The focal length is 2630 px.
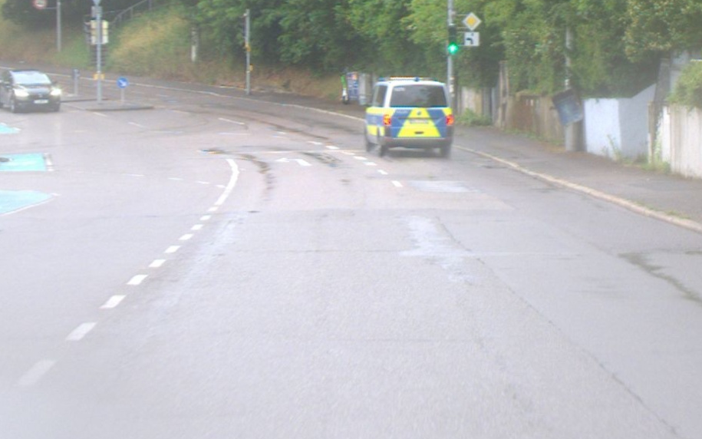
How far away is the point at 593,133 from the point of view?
6648 cm

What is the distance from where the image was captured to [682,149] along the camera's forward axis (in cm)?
5501

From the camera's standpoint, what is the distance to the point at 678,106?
55844 millimetres

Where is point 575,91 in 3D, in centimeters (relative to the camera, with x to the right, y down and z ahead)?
(607, -343, 7131)

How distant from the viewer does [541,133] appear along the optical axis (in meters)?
75.8

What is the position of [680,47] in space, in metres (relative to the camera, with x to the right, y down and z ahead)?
(7.13, -3.70, 57.05)

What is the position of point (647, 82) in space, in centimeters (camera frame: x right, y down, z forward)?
(682, -315, 6085)

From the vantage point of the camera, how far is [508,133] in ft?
249

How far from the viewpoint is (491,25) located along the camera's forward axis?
3019 inches

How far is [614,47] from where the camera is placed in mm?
62762

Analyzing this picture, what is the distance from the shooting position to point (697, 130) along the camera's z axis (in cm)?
5236

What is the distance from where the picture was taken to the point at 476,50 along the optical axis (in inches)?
3018
